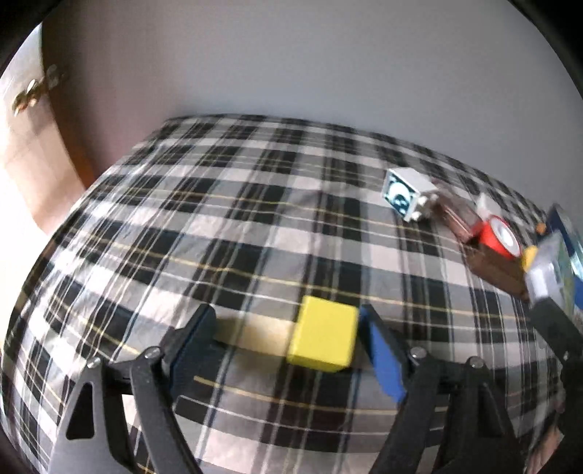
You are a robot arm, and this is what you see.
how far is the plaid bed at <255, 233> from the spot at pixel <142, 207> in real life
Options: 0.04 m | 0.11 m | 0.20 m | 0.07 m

0.11 m

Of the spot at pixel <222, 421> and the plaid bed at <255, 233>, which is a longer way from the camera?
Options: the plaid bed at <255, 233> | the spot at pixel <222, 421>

the plaid bed at <255, 233>

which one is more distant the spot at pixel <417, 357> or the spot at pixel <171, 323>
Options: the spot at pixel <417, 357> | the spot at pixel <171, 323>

the spot at pixel <171, 323>

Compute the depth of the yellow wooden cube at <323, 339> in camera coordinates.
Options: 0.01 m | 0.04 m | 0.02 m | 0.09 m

0.09 m

